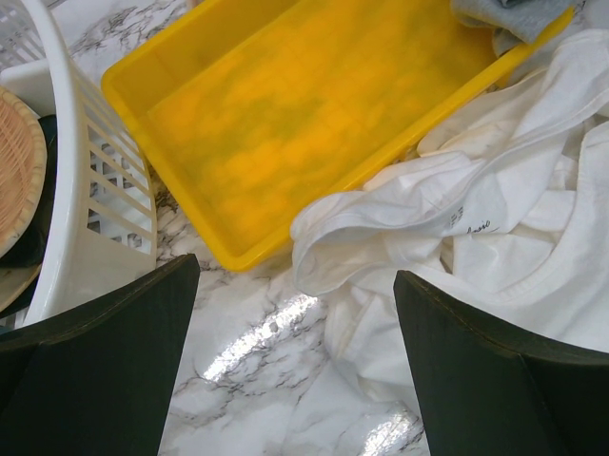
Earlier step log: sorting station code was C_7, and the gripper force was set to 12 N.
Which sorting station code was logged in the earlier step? The logged sorting station code was C_7.
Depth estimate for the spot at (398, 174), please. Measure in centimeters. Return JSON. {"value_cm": 29.4}
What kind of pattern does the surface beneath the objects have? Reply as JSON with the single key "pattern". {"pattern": "marble-like veining"}
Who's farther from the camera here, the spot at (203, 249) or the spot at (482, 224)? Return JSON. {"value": "spot at (203, 249)"}
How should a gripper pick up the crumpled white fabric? Pinch a raised fold and lift
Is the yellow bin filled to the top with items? No, most of the yellow bin is empty.
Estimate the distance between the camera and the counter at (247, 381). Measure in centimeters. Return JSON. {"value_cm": 33.3}
